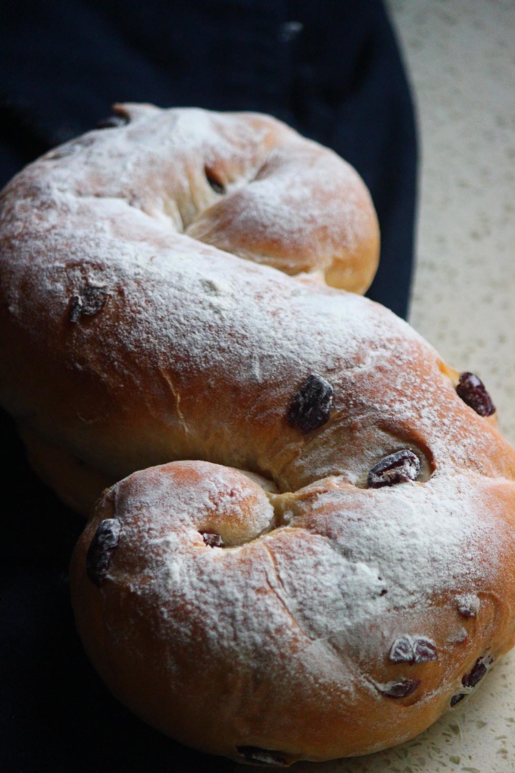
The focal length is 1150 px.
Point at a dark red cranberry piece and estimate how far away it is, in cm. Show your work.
Pixel: (102, 550)
Endpoints: (93, 581), (111, 518)
Span in the image = √((111 − 93)² + (581 − 518)²) = 66 px
Actual span ≈ 1.3 cm
Distance from the camera = focal length × actual span ÷ span in the image = 1150 × 1.3 ÷ 66 = 22.7 cm
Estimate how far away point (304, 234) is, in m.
0.280
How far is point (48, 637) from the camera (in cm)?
25.3
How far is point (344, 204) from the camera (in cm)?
29.4
